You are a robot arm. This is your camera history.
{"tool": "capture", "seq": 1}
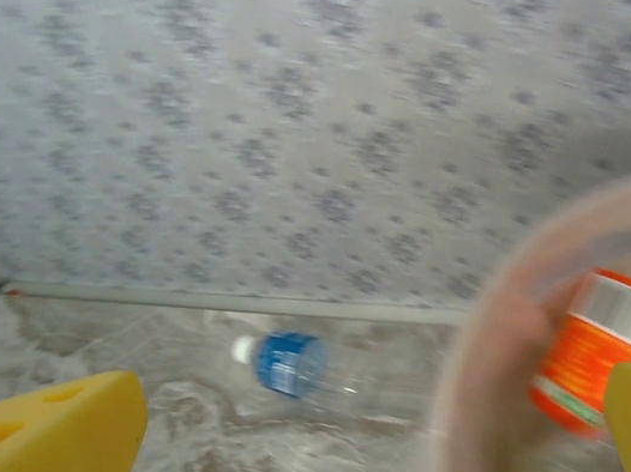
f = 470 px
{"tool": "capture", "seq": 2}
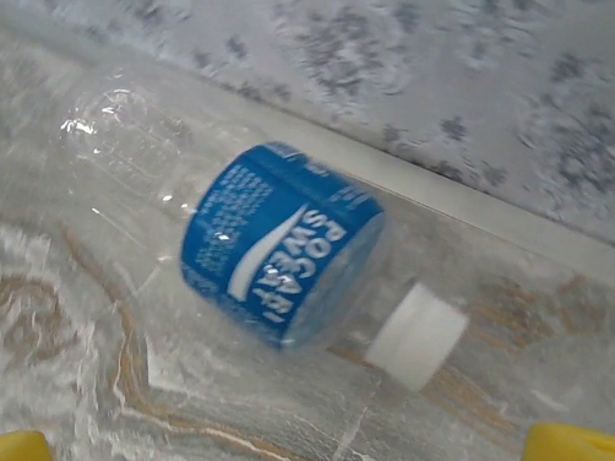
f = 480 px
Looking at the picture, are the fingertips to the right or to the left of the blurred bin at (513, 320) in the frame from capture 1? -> Left.
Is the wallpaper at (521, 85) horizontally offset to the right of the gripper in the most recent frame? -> Yep.
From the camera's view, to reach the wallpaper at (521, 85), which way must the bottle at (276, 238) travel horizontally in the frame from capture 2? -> Right.
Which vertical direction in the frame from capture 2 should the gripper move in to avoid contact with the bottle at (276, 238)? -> Down.
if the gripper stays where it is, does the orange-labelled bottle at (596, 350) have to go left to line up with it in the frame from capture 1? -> Yep.
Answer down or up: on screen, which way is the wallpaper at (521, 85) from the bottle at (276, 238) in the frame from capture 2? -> Up.
